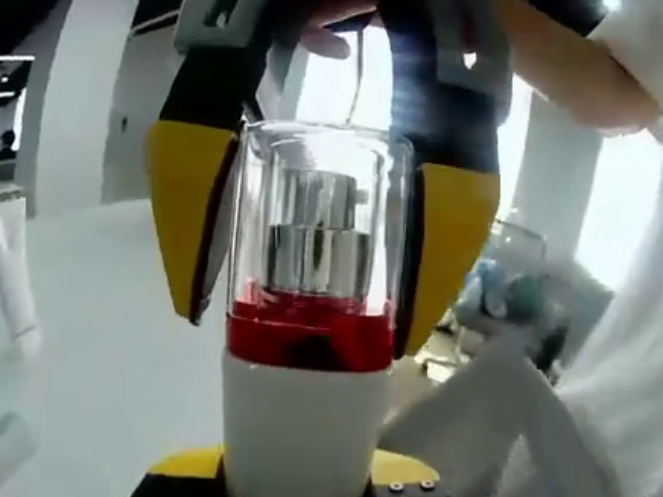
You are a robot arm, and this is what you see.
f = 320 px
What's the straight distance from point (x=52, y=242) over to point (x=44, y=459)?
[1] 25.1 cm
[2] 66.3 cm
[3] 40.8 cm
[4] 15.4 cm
2
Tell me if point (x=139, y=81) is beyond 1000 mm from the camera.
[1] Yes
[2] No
1
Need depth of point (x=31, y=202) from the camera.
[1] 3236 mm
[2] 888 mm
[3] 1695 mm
3
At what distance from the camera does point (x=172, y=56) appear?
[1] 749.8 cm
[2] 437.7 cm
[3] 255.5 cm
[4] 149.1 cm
3
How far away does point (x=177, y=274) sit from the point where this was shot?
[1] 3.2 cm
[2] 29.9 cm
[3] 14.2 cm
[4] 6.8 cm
4
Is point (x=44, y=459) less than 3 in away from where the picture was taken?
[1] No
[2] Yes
1
